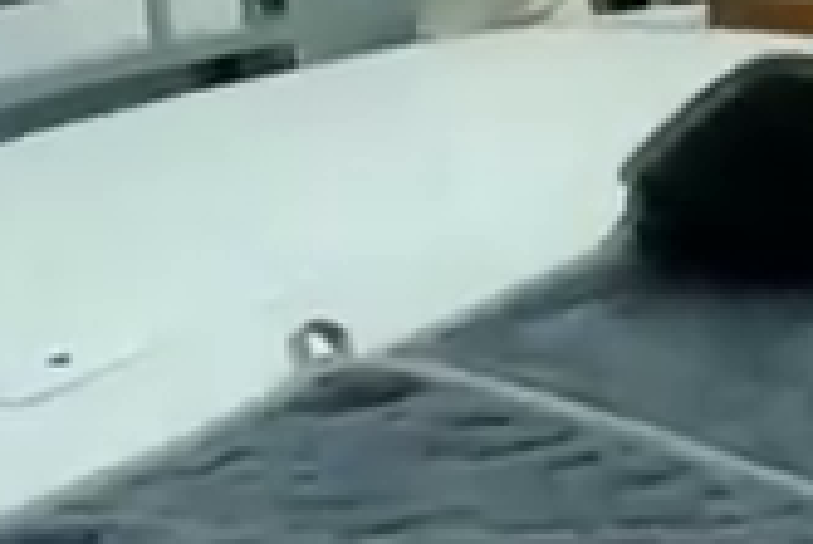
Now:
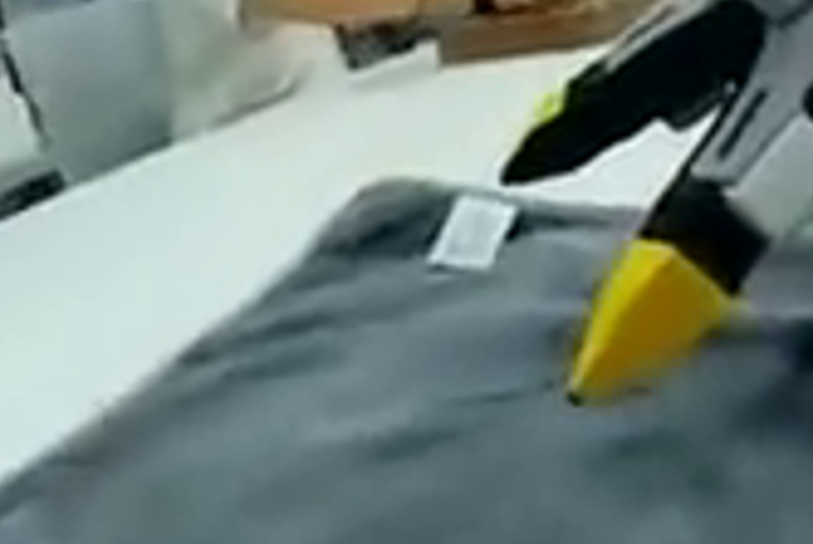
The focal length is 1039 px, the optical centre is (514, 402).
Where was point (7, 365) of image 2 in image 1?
[413, 193]
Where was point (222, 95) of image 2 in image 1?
[478, 6]
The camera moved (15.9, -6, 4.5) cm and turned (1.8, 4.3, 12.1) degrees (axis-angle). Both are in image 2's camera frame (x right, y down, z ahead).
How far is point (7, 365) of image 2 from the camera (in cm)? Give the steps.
Match in image 1: (413, 193)
Lens distortion: too large to triangulate
Depth by eye ≈ 52.5 cm
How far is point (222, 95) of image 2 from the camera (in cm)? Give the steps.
Match in image 1: (478, 6)
Lens distortion: too large to triangulate
Depth by eye ≈ 155.9 cm
